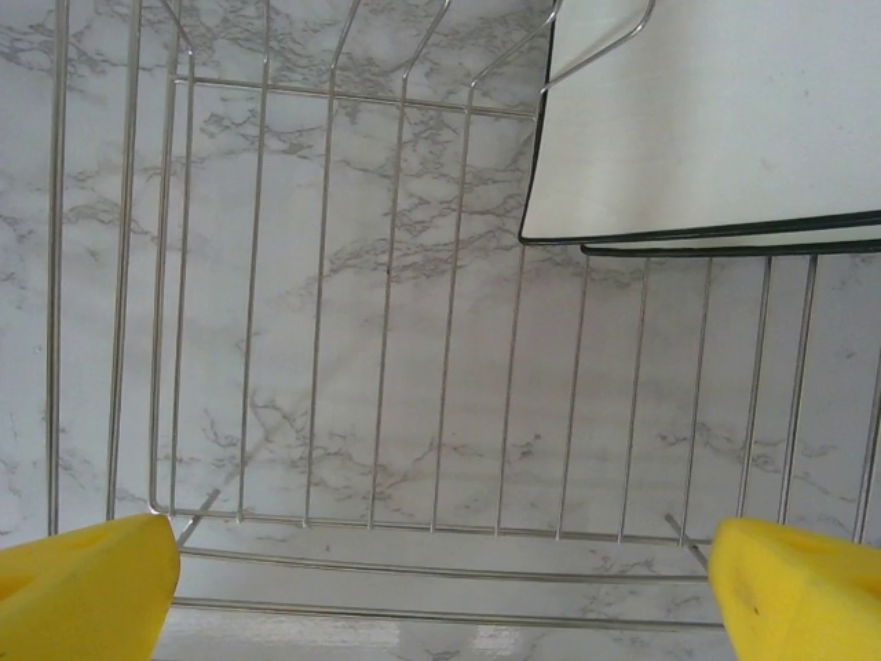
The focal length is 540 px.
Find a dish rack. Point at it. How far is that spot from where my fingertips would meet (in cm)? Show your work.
Where the fingertips would meet: pixel (443, 544), depth ≈ 9.3 cm
Dish rack: pixel (182, 81), depth ≈ 25.8 cm
Forward = object depth - fingertip depth = 25.8 - 9.3 = 16.5 cm
Right of the fingertips ≈ -12.4 cm
Down from the fingertips ≈ -15.8 cm
Distance = sqrt(forward^2 + right^2 + down^2) = sqrt(16.5^2 + (-12.4)^2 + (-15.8)^2) = 26.0 cm
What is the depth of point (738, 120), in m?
0.166
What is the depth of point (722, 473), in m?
0.285
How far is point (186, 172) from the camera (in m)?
0.260
